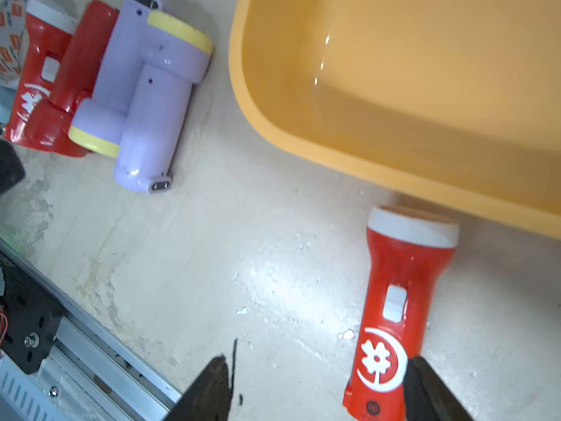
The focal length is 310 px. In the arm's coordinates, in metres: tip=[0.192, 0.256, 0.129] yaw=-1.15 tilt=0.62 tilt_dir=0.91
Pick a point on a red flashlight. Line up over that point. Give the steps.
Red flashlight: pixel (411, 237)
Going straight down, the gripper lands at: (368, 310)
Gap right in the image ≈ 0.025 m
Gap up in the image ≈ 0.038 m
Image right, in the arm's axes = (cos(yaw), sin(yaw)) = (cos(-1.15), sin(-1.15)) = (0.408, -0.913)
Image up, in the arm's axes = (-sin(yaw), cos(yaw)) = (0.913, 0.408)
Move = gap right · image right + gap up · image up = 0.025 · (0.408, -0.913) + 0.038 · (0.913, 0.408) = (0.045, -0.007) m
Goal = tip + move = (0.192, 0.256) + (0.045, -0.007) = (0.237, 0.249) m
Distance to move = √(0.045² + (-0.007)²) = 0.046 m
Lined up before moving (within 0.02 m)? 0.046 ≥ 0.02, so no
